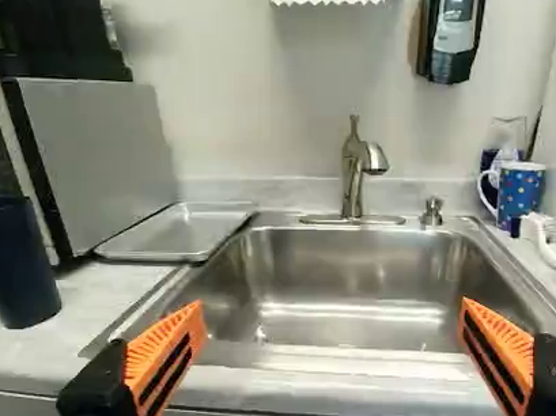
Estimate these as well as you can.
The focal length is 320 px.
Tell me which of the sink at pixel x=350, y=292 and the worktop at pixel x=105, y=306 is more distant from the lens.
Options: the worktop | the sink
the sink
Tell me which of the microwave at pixel x=99, y=162 and the surface at x=286, y=396 is more distant from the lens.
Options: the microwave at pixel x=99, y=162 | the surface at x=286, y=396
the microwave at pixel x=99, y=162
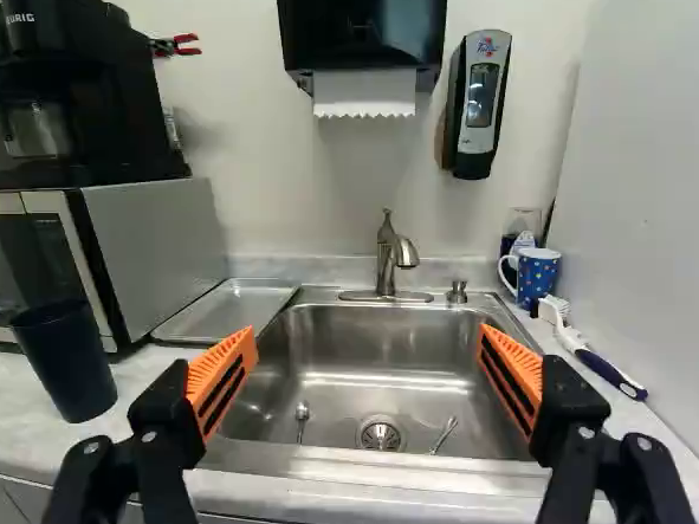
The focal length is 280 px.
Tell me which of the surface at x=142, y=191 and the surface at x=305, y=498 is more distant from the lens.
Options: the surface at x=142, y=191 | the surface at x=305, y=498
the surface at x=142, y=191
Tell me which of the surface at x=154, y=43 and the surface at x=116, y=273 is more distant from the lens.
Options: the surface at x=154, y=43 | the surface at x=116, y=273
the surface at x=154, y=43
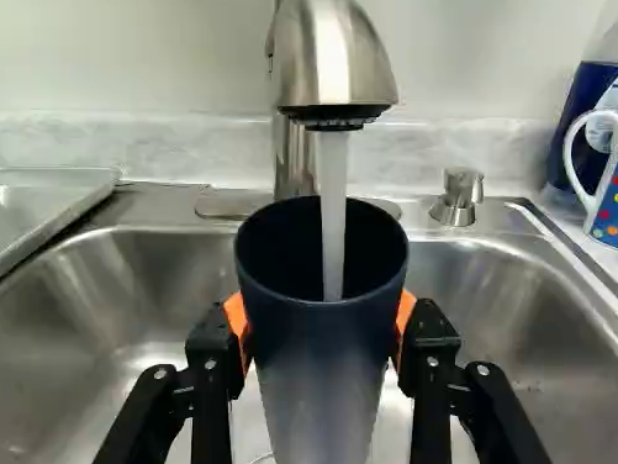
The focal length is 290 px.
Tell me which of the faucet at pixel x=334, y=52 and the soap pump at pixel x=455, y=196 is more distant from the lens.
Options: the soap pump | the faucet
the soap pump
Tell me which of the surface at x=148, y=152 and the surface at x=422, y=32 is more distant from the lens.
Options: the surface at x=148, y=152 | the surface at x=422, y=32
the surface at x=148, y=152
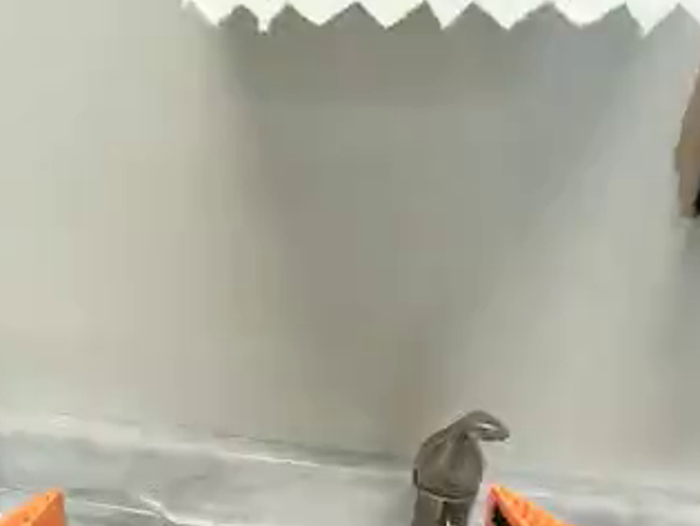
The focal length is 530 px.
Tell me which of the surface at x=38, y=116 and the surface at x=247, y=449 is more distant from the lens.
Options: the surface at x=38, y=116 | the surface at x=247, y=449
the surface at x=247, y=449
